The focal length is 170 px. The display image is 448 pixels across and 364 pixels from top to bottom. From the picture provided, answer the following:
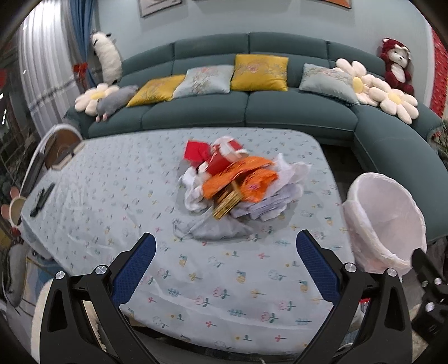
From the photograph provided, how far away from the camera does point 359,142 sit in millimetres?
715

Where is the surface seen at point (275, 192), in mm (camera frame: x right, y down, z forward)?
(86, 19, 288)

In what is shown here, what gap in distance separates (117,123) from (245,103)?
0.944 metres

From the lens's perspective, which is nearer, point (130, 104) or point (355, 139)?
point (355, 139)

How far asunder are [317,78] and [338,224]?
1.097 metres

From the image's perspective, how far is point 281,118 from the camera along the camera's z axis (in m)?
0.870

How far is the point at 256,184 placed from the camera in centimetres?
26.3

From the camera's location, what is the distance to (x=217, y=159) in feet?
1.081

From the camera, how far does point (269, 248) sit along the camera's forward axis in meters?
0.260

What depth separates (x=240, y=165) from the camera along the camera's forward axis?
33.1 cm

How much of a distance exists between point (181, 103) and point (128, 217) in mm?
914

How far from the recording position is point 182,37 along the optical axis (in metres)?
1.226

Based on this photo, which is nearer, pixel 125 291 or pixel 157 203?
pixel 125 291

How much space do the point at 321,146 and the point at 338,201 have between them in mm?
1082

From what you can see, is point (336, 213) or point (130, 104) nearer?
point (336, 213)

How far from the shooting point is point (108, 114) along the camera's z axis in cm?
110.5

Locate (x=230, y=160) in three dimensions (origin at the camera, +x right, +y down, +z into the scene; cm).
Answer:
(1.2, -4.1, 33.1)
